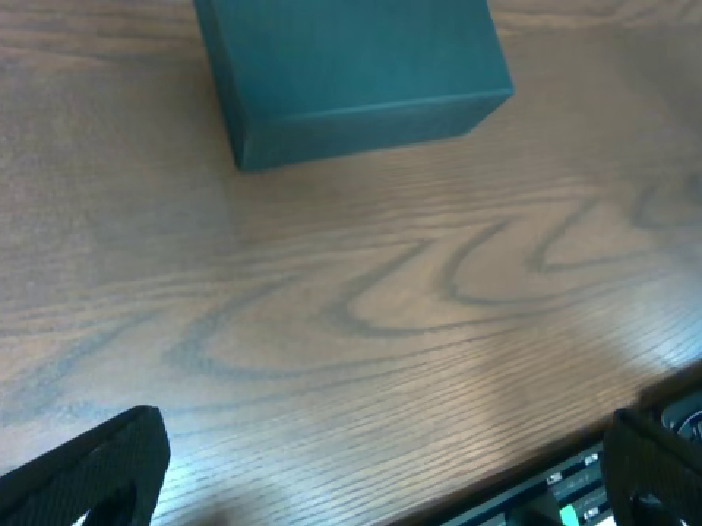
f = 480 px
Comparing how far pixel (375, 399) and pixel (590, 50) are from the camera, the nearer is pixel (375, 399).
